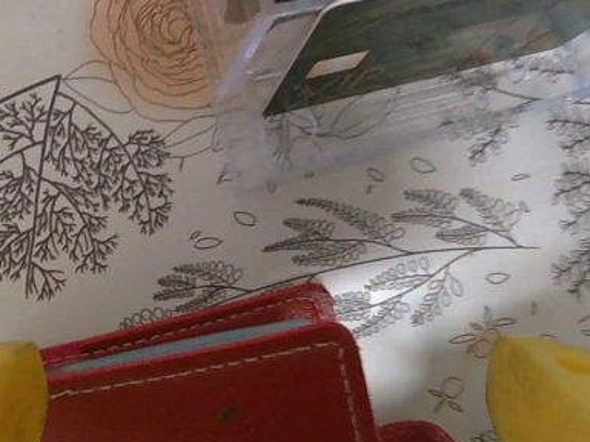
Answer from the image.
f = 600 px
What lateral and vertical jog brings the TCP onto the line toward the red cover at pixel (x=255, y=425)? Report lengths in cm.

Left 0.2 cm; down 1.5 cm

